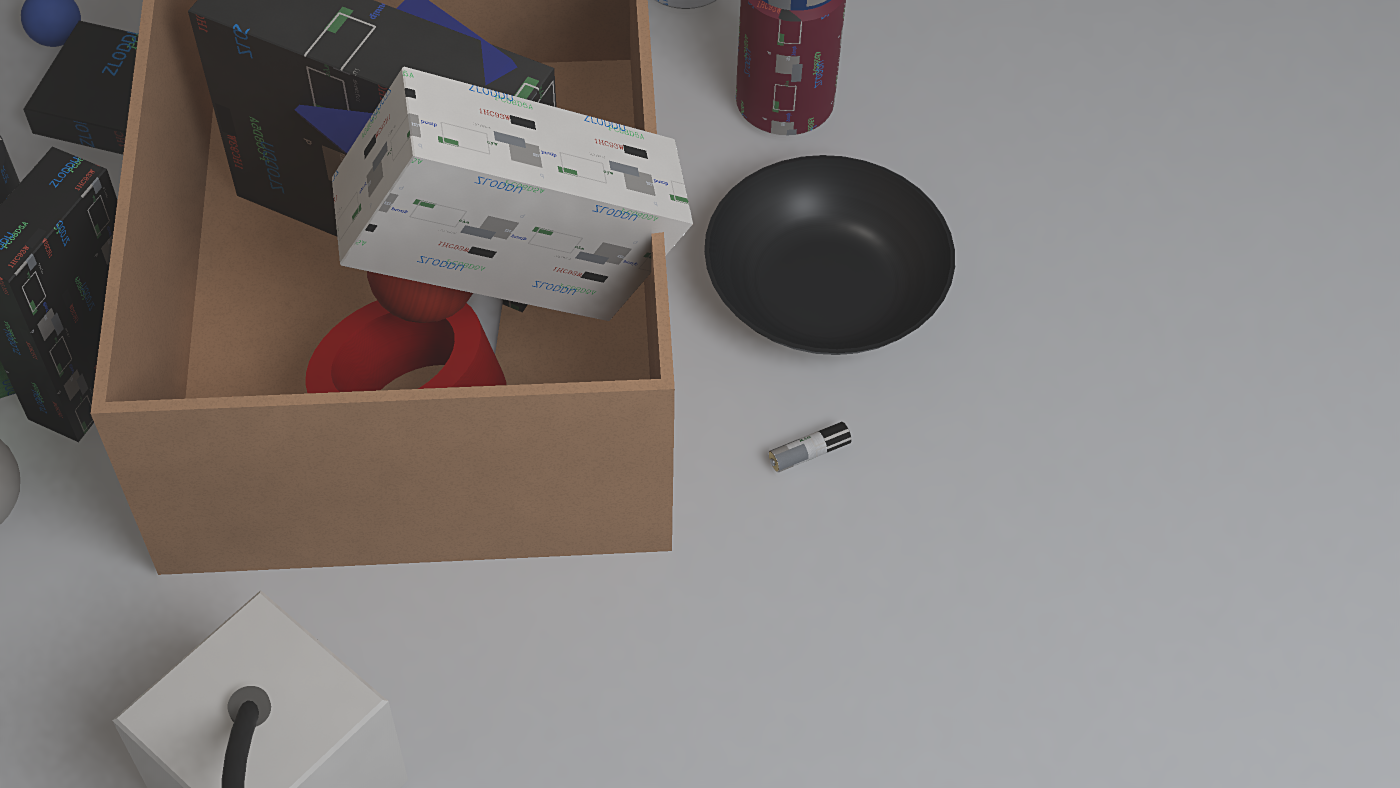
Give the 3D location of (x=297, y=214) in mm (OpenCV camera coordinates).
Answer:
(-263, -117, 1307)

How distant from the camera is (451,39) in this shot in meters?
1.173

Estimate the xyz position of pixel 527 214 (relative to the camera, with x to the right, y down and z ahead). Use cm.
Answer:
(-9.2, -9.6, 106.8)

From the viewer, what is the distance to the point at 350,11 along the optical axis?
118.5 cm

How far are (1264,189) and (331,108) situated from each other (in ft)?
2.036

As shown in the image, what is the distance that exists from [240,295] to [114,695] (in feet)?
0.922

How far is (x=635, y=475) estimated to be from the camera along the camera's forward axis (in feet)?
3.645

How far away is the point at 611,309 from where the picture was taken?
1.154 m

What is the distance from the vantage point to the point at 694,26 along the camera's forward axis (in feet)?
4.672

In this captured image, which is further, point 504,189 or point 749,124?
point 749,124

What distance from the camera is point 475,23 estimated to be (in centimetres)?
136.2

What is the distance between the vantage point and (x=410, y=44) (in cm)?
117.1

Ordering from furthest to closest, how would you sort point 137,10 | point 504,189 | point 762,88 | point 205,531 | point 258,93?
point 137,10 → point 762,88 → point 258,93 → point 205,531 → point 504,189

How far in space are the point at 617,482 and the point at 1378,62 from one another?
67.0 cm

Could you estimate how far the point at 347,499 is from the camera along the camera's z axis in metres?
1.112

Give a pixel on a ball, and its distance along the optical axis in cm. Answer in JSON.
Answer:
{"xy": [49, 20], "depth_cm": 137.0}

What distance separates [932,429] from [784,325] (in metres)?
0.117

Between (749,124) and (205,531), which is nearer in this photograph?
(205,531)
